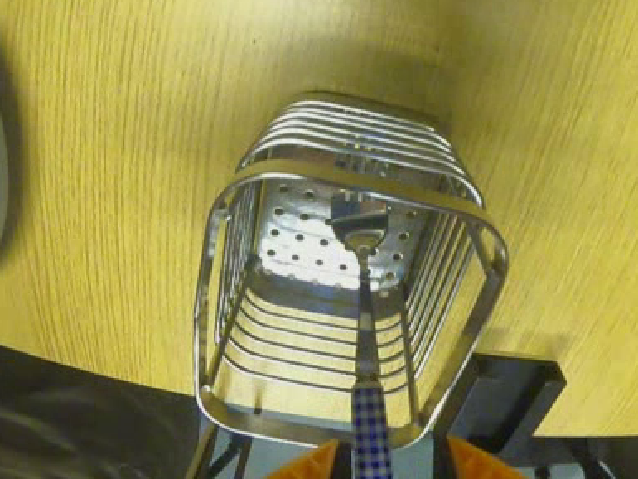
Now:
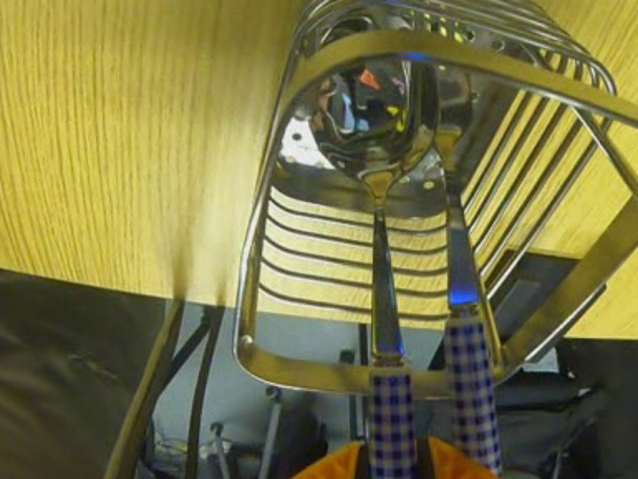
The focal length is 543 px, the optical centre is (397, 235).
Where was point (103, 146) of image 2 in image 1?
[123, 256]
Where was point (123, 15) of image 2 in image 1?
[138, 150]
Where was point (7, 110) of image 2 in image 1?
[46, 219]
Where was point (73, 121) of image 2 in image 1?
[99, 233]
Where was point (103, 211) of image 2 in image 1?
[122, 311]
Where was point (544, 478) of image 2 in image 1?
out of view
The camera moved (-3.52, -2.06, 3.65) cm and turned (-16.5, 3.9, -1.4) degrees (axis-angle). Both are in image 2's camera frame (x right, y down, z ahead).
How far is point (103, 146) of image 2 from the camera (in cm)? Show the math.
Match in image 1: (123, 256)
Lens distortion: too large to triangulate
Depth ≈ 20.4 cm
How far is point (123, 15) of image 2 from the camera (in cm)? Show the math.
Match in image 1: (138, 150)
Lens distortion: too large to triangulate
Depth ≈ 16.3 cm
